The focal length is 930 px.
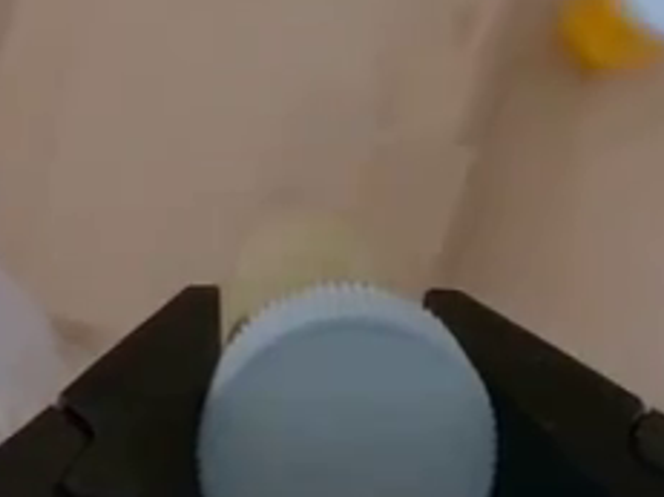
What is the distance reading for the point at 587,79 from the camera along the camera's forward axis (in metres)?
0.20

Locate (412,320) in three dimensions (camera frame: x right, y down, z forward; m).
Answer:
(0.006, 0.006, 0.076)

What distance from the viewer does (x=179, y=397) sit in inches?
3.07

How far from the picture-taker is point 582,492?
68mm

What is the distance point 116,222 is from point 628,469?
157 millimetres

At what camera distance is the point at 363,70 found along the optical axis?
0.20m

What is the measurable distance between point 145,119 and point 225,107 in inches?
0.72

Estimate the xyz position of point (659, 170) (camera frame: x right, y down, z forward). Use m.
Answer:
(0.069, -0.017, 0.205)

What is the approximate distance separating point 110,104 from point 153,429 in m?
0.14

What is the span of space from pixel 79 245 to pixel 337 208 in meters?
0.06

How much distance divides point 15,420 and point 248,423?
15.4cm

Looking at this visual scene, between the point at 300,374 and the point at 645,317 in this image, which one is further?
the point at 645,317

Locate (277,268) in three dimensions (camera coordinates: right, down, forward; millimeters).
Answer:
(-13, 4, 208)

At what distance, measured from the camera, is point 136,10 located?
202 millimetres

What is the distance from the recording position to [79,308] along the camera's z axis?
21.0 centimetres

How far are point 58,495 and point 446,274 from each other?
0.15 m

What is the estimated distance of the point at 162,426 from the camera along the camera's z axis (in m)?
0.07

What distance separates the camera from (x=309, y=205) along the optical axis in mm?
206

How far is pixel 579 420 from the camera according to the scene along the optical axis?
0.08 meters

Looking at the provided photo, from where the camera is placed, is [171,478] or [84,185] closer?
[171,478]
